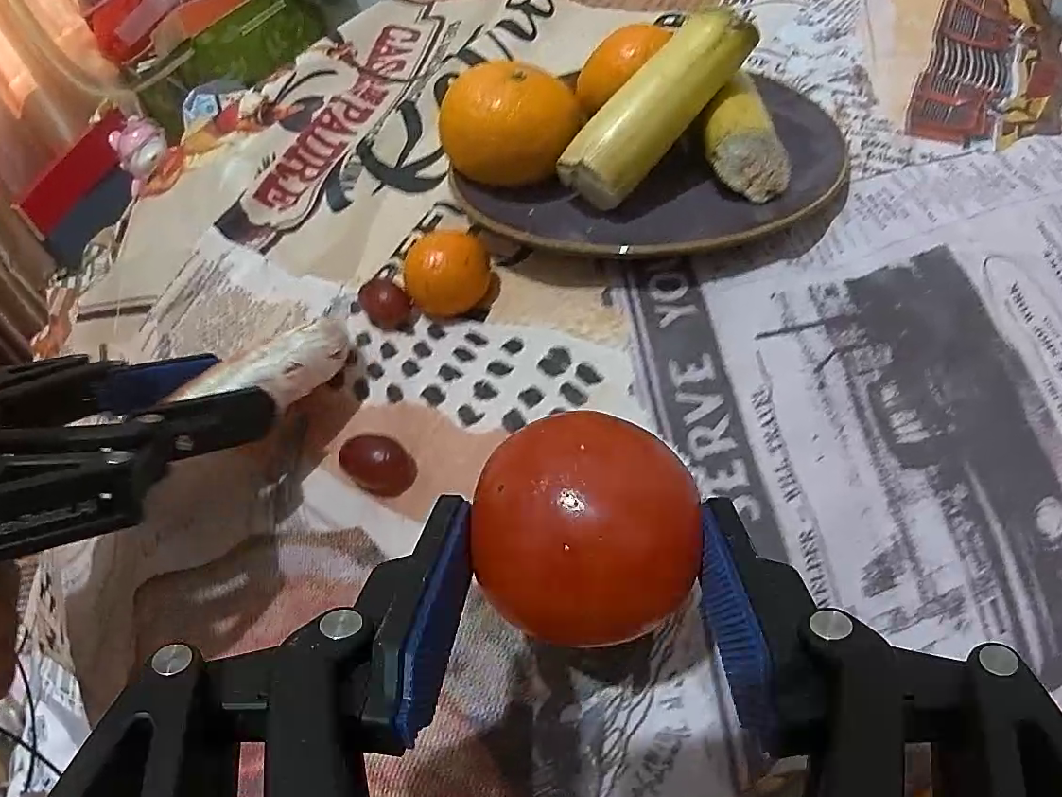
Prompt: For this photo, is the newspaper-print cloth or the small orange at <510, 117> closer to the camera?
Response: the newspaper-print cloth

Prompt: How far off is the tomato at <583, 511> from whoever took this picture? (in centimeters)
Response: about 10.3 cm

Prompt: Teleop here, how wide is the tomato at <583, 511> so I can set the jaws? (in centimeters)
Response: about 4.5 cm

